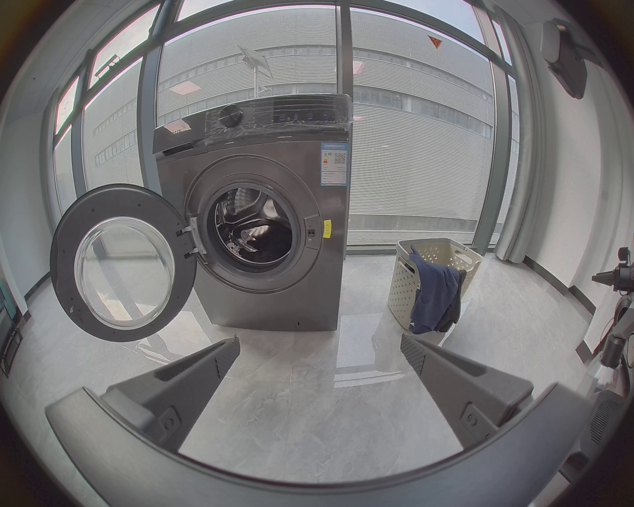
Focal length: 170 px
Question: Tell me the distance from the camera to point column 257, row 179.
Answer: around 16.8 in

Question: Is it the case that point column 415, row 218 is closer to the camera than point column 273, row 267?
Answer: nope

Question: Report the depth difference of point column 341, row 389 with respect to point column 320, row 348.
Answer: around -6.1 in

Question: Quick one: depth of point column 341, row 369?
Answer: around 22.0 in

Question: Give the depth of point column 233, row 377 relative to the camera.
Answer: around 20.2 in

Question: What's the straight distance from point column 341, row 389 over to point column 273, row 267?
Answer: around 19.3 in

